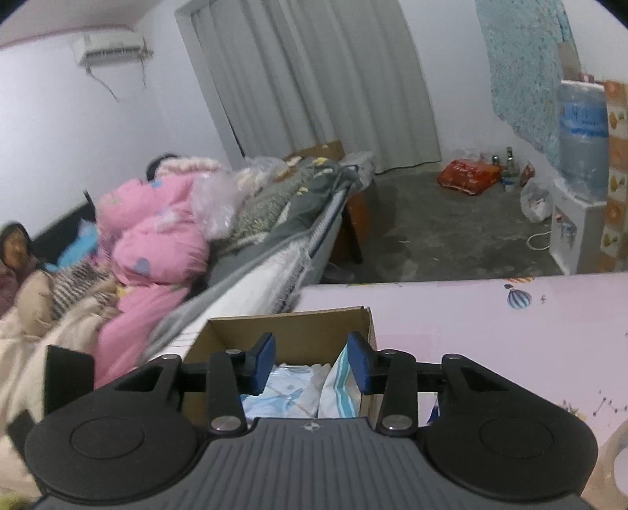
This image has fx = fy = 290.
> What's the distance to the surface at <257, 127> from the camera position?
281.1cm
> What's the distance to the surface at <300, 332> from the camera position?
33.8cm
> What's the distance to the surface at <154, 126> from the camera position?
247.2cm
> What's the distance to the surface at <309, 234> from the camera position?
74.6cm
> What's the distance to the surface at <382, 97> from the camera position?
228.8cm
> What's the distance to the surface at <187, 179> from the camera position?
92.4cm
